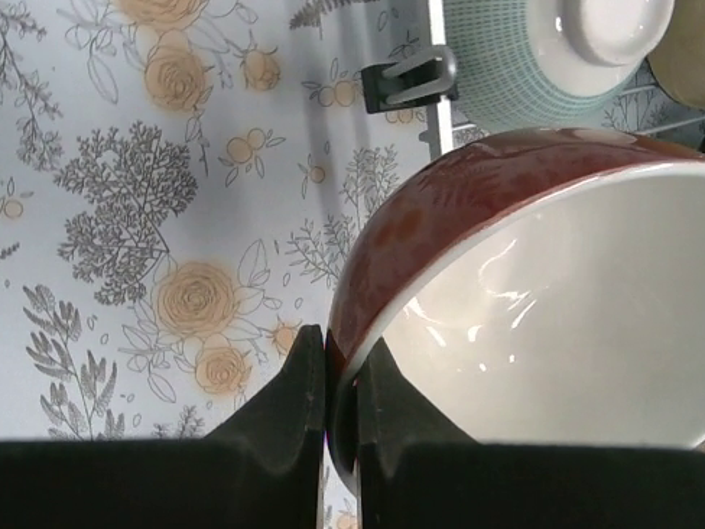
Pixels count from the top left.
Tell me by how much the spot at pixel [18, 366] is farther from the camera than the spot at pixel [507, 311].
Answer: 3.0 inches
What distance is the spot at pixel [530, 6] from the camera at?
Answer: 8.5 inches
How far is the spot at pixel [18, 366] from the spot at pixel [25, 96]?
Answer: 4.8 inches
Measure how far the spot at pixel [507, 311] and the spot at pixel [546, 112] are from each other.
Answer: 4.2 inches
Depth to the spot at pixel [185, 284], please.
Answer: 11.0 inches
